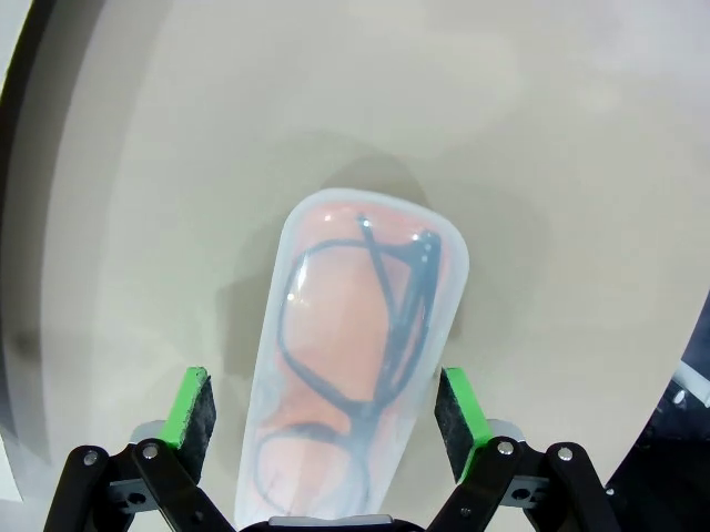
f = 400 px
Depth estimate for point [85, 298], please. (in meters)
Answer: 0.152 m
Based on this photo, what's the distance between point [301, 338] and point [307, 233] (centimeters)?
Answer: 4.0 cm
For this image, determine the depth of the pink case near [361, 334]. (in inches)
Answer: 5.8 in
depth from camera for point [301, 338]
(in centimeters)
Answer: 14.9 cm
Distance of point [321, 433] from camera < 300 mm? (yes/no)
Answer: yes
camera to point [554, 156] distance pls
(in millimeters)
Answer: 139 mm
